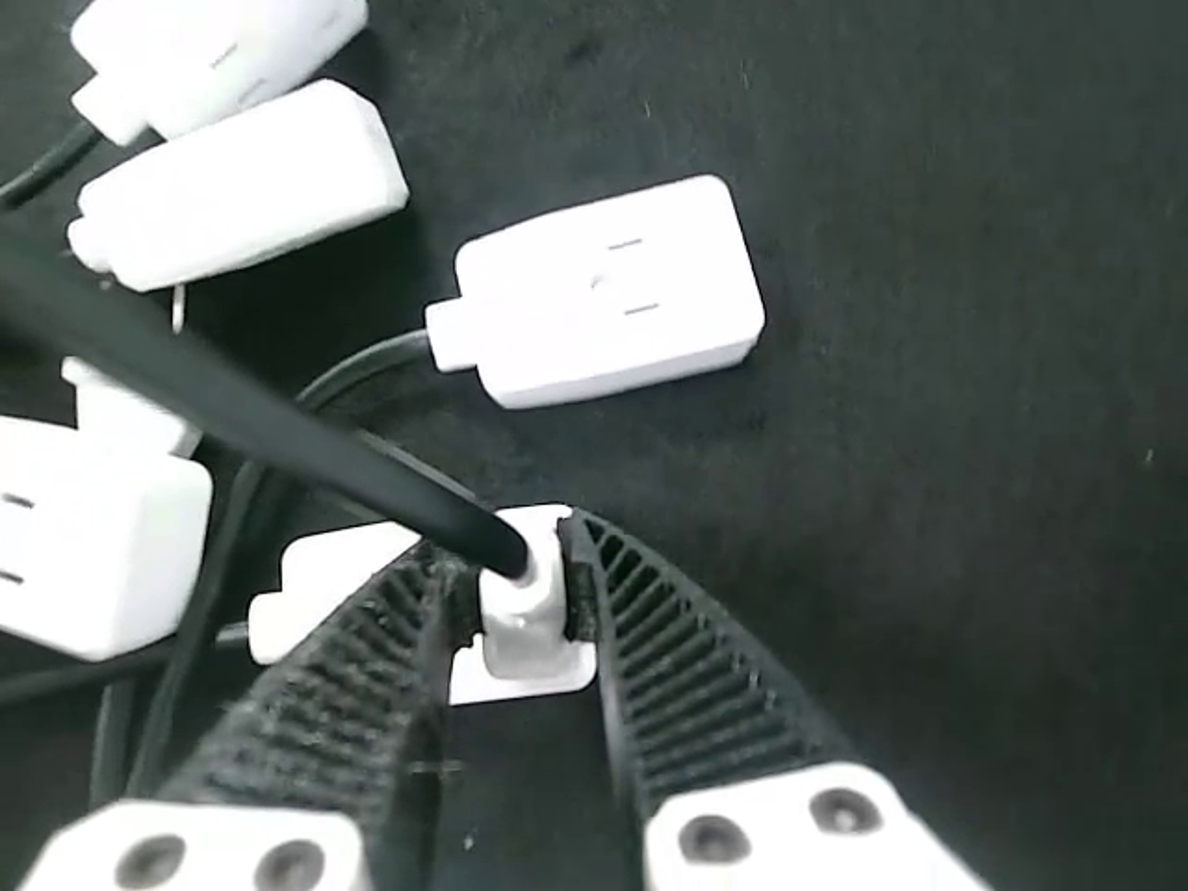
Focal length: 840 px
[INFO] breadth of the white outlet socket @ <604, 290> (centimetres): 3.2
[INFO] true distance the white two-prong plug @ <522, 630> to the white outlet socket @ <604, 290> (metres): 0.057
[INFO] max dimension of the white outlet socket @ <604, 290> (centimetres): 5.6
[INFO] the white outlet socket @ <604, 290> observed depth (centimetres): 14.1
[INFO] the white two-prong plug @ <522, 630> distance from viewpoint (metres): 0.120
